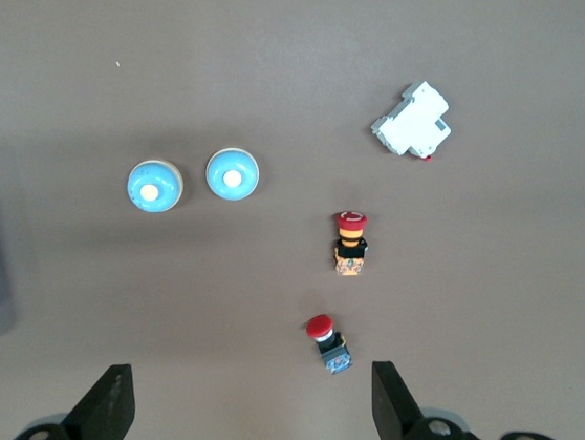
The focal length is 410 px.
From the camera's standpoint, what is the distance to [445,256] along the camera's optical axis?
560 millimetres

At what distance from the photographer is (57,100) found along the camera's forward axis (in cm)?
45.6

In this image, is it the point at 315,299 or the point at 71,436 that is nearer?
the point at 71,436

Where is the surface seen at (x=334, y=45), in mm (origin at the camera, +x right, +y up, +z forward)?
(49, 201, 470)

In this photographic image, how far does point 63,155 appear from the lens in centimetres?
47.4

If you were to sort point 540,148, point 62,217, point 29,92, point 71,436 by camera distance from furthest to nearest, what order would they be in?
point 540,148 → point 62,217 → point 29,92 → point 71,436

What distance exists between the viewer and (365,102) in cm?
49.2

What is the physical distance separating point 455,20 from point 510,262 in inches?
12.84

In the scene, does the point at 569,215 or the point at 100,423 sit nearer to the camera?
the point at 100,423

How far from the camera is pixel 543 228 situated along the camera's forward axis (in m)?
0.562

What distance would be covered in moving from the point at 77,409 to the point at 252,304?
44.1 centimetres

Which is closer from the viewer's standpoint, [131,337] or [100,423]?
[100,423]

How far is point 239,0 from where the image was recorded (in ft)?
1.464

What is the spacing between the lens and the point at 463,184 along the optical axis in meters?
0.533

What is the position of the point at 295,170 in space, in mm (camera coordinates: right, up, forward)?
(3, 61, 507)

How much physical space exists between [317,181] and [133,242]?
0.247m

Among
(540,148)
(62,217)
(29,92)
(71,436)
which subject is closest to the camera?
(71,436)

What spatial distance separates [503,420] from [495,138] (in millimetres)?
453

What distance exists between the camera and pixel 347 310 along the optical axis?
0.570 m

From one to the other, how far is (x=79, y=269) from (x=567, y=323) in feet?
2.293

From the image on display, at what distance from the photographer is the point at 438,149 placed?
20.34 inches

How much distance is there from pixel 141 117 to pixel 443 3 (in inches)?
14.72

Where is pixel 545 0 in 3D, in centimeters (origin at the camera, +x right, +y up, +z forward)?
(29.3, 25.4, 47.8)
